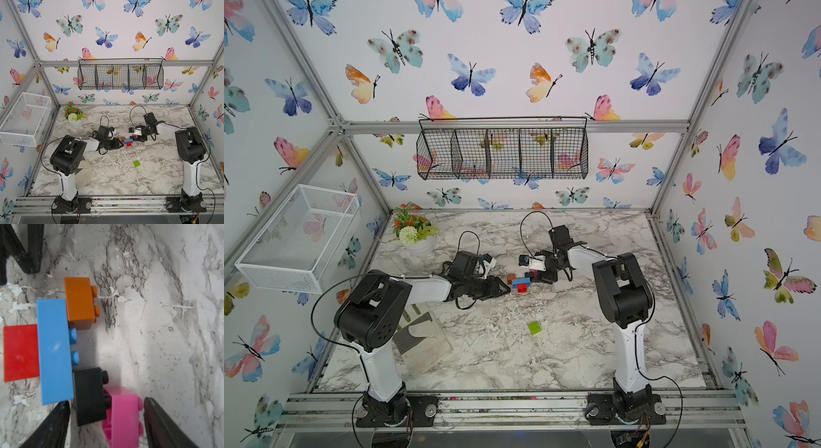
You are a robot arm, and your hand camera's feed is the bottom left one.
The gap from the gripper tips to the red brick seen at column 20, row 352 is around 69 millimetres.
To face the black brick seen at column 89, row 394 head-on, the hand should translate 10 millimetres to the left and 19 millimetres up.
The off-center distance of the blue bar seen at column 53, row 350 from the gripper centerline is 33 millimetres to the left.
